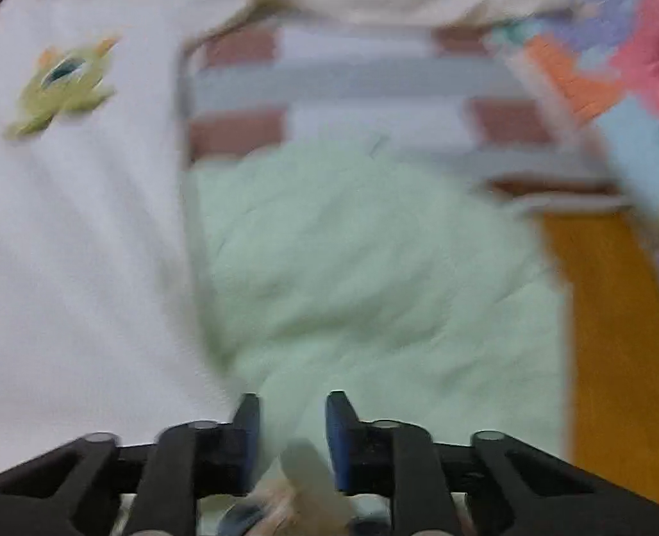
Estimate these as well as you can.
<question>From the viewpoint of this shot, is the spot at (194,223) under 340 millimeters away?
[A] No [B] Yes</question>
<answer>B</answer>
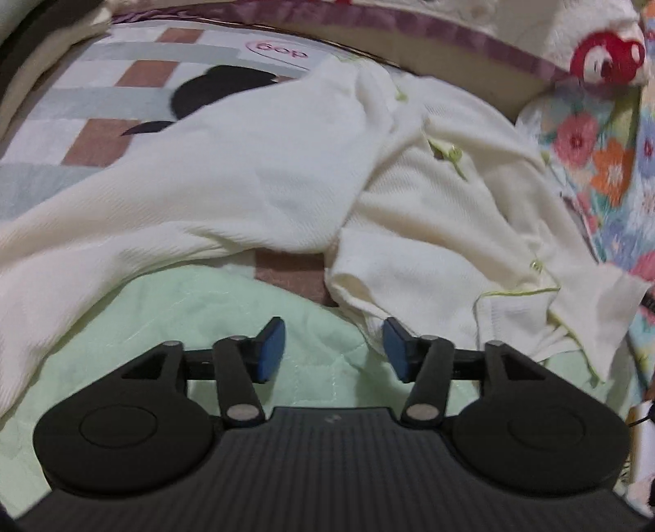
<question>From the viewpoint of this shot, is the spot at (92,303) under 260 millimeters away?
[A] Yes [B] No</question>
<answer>A</answer>
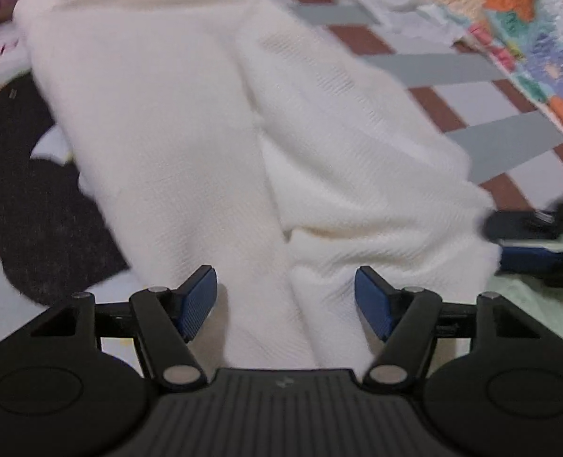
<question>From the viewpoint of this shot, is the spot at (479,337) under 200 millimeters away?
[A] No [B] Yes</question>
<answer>B</answer>
